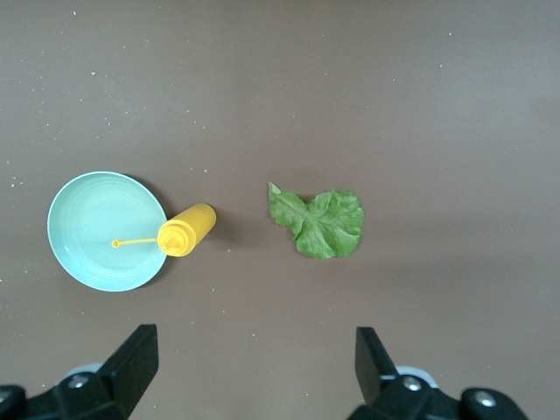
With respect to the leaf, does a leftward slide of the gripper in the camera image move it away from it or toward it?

away from it

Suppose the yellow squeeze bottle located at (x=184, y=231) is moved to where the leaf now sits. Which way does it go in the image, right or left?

right

